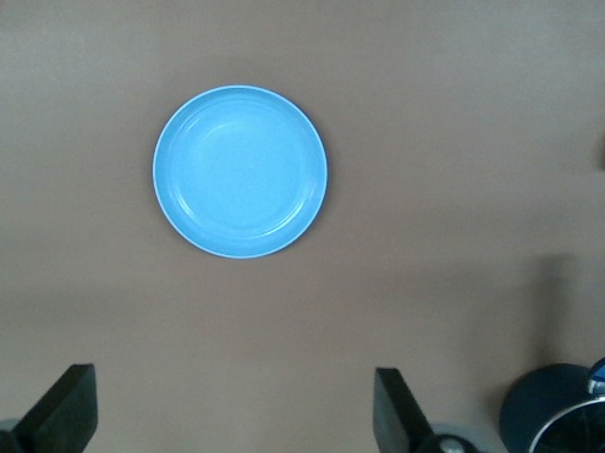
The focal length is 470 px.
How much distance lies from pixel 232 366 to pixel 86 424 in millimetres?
498

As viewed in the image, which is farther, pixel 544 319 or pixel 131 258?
pixel 544 319

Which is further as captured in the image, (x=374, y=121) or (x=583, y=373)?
(x=583, y=373)

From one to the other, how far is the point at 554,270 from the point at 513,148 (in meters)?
0.165

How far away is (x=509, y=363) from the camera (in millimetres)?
638

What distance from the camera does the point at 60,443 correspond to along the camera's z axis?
122mm

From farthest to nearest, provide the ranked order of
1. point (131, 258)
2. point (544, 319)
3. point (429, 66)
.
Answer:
point (544, 319) > point (131, 258) > point (429, 66)

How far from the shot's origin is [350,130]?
1.823 feet

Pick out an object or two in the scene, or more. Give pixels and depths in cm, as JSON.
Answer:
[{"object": "sky blue plate", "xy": [240, 172], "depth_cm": 55.4}]

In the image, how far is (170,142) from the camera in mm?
533

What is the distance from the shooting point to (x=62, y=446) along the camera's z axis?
12.4cm

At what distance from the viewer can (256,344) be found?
616 mm

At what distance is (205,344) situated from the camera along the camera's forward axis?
61.3 cm

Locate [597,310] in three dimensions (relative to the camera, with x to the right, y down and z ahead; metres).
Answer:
(0.371, 0.106, 0.625)

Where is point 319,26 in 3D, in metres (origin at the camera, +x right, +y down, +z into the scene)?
(0.019, -0.226, 0.526)

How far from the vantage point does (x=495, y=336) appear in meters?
0.627

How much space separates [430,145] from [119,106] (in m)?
0.370

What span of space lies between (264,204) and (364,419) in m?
0.323
